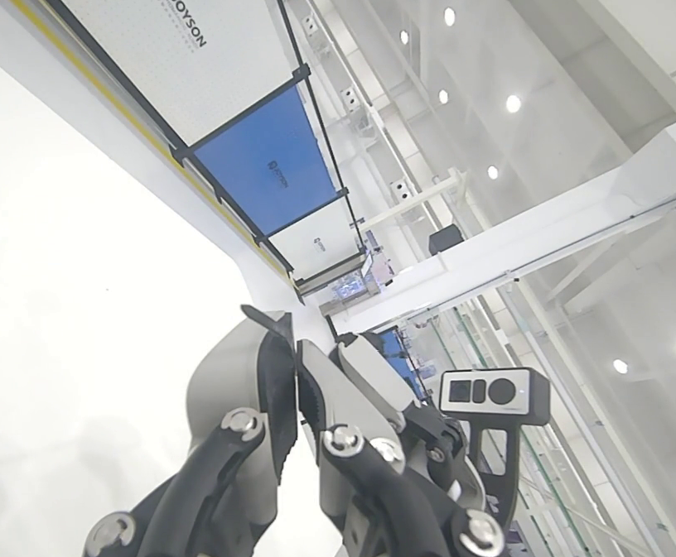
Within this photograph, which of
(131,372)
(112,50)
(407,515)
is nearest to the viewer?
(407,515)

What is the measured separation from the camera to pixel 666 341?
4.125m

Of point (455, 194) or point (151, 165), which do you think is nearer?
point (151, 165)

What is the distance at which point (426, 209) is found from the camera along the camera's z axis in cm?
575.1

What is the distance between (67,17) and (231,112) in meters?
0.901

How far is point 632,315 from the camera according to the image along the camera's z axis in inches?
174.14

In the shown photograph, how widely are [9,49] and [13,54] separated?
0.017 meters

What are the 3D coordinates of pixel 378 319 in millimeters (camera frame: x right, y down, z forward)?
(427, 455, 4064)

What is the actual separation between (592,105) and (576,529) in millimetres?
5140

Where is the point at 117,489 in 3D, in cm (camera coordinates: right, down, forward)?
(-16.1, 15.3, 23.4)

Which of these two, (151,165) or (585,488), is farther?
(585,488)

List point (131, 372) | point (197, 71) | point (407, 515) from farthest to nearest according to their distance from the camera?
1. point (197, 71)
2. point (131, 372)
3. point (407, 515)

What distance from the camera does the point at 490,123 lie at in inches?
209.55

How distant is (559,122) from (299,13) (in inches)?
174.11

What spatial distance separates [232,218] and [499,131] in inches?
147.45

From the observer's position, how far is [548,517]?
5071mm

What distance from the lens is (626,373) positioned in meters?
4.642

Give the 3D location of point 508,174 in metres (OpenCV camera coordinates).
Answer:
(2.170, -1.299, 5.406)

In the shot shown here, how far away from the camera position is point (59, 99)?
1523 mm

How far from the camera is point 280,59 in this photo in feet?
7.493

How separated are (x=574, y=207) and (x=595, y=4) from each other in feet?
5.726

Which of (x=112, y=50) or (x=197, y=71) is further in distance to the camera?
(x=197, y=71)

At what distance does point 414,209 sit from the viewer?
5.856m
